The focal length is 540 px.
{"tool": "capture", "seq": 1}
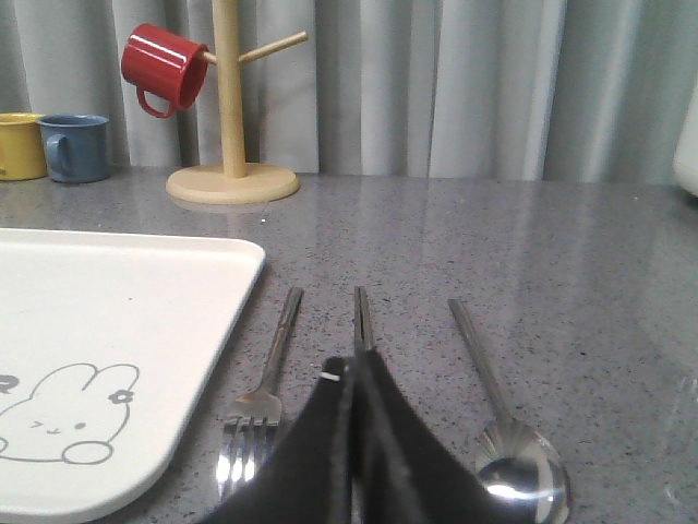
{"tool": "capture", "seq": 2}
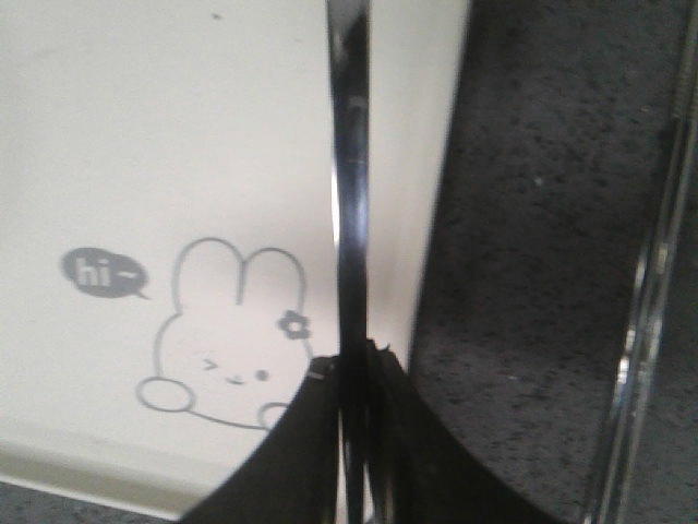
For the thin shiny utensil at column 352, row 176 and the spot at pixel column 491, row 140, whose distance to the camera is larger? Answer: spot at pixel column 491, row 140
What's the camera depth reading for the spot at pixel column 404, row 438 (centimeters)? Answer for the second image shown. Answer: 7.9
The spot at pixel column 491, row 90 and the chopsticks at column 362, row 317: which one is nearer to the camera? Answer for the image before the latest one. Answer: chopsticks at column 362, row 317
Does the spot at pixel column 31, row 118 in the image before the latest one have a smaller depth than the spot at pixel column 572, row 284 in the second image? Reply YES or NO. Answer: NO
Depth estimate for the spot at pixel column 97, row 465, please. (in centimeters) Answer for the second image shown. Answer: 21.3
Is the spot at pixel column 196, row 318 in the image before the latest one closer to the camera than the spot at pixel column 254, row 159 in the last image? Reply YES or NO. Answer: NO
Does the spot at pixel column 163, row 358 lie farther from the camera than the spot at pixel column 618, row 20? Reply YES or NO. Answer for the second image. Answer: YES
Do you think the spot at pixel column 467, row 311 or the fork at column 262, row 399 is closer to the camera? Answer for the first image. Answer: fork at column 262, row 399
